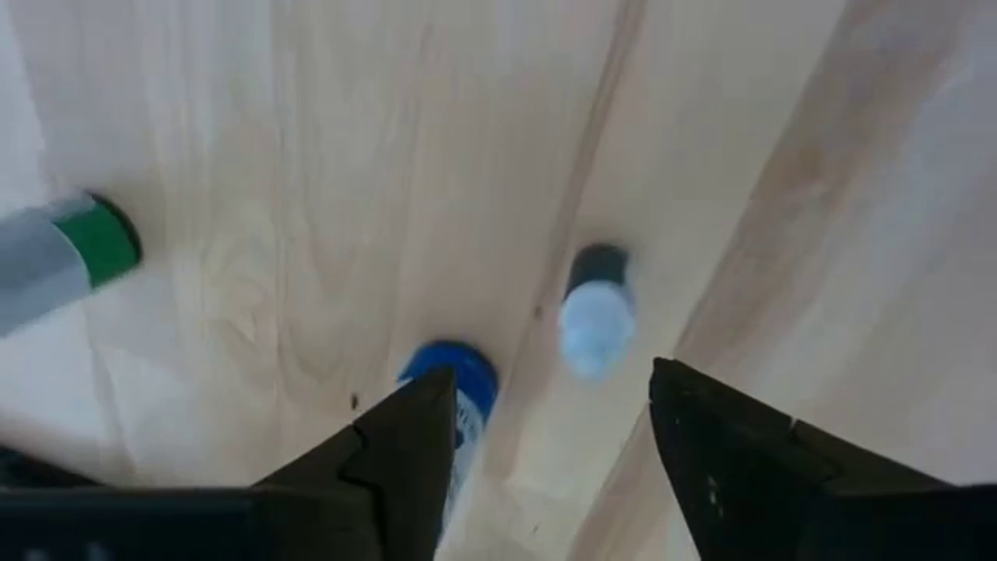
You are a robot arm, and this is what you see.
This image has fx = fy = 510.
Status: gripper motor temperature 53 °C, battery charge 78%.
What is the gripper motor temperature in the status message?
The gripper motor temperature is 53 °C.

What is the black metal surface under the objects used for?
The surface isn't black metal; it is light-coloured and looks like wood, and its use can't be told from the photo.

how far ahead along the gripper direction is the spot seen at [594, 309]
3.0 centimetres.

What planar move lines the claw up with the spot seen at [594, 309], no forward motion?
1.5 centimetres to the right, 0.3 centimetres up.

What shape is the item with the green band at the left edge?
It is shaped like a cylinder.

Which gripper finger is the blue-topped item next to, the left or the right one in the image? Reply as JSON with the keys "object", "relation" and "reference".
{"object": "blue-topped item", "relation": "next to", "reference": "left gripper finger"}

